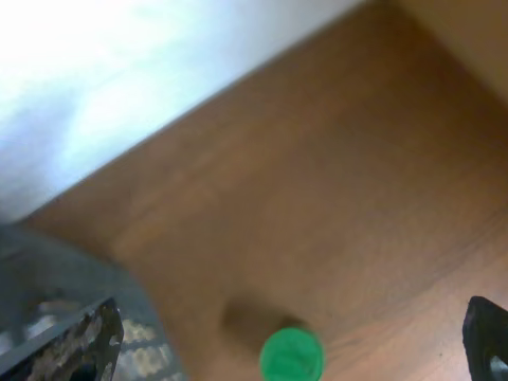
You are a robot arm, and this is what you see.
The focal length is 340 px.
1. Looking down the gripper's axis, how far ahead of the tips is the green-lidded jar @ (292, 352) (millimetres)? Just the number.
172
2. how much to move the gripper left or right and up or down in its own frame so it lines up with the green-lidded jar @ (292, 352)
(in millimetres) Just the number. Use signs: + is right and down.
(-4, 220)
